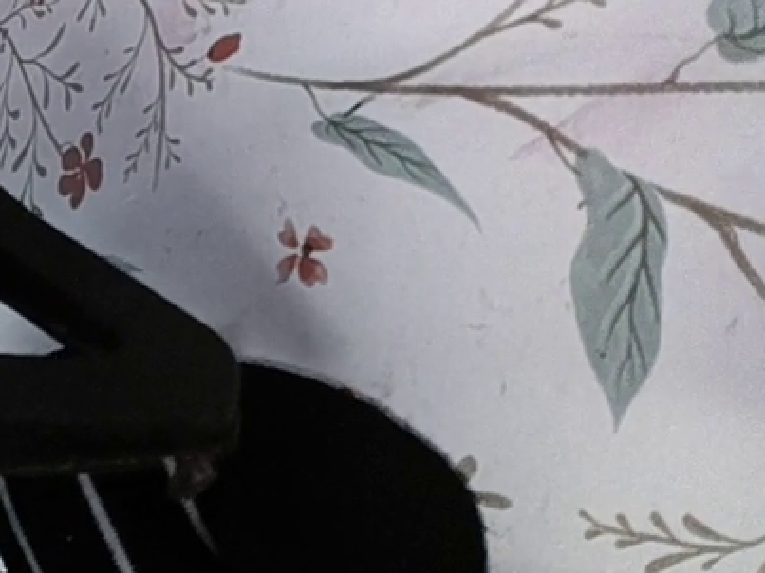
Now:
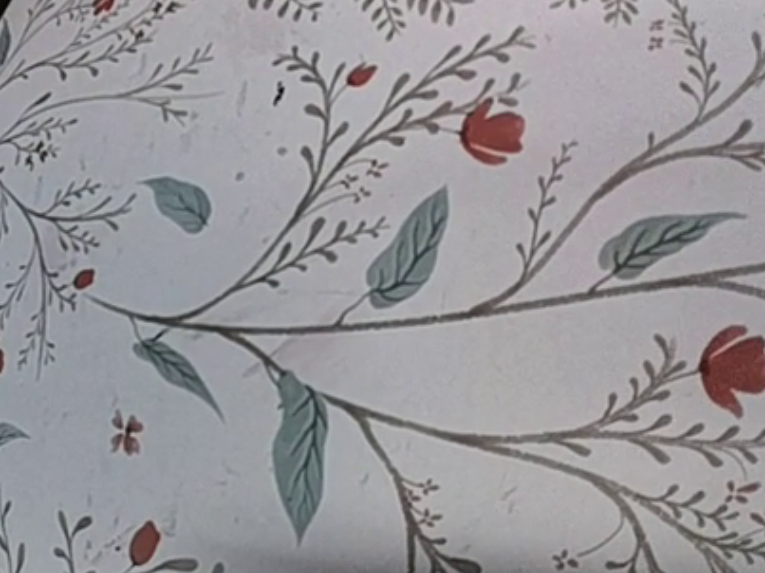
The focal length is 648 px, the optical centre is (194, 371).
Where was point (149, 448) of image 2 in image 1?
[343, 275]
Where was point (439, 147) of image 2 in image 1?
out of view
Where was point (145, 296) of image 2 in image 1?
[328, 57]
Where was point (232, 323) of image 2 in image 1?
[485, 82]
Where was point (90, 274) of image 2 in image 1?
[234, 40]
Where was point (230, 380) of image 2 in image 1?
[488, 165]
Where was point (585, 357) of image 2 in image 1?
out of view
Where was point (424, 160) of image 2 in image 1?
out of view
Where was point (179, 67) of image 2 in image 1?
out of view
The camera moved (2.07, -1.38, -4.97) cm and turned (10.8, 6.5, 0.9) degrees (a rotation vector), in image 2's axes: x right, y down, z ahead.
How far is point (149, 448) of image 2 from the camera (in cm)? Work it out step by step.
Same point in image 1: (343, 275)
Lens distortion: small
Corrected for the turn = (343, 275) rotated by (-10.8, -6.5, -0.9) degrees = (265, 397)
Shift in x = 265 - 149 = 116 px
Pixels from centre = 265 - 194 = 71 px
Depth = (focal length × move right - pixels from centre × move ahead) / shift = (648 × 2.07 - 71 × (-4.97)) / 116 = (1341.36 - (-352.87)) / 116 = 1694.23 / 116 = 14.6 cm
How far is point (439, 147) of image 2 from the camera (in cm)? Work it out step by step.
Same point in image 1: out of view, so can't triangulate
Depth by eye ≈ 10.6 cm
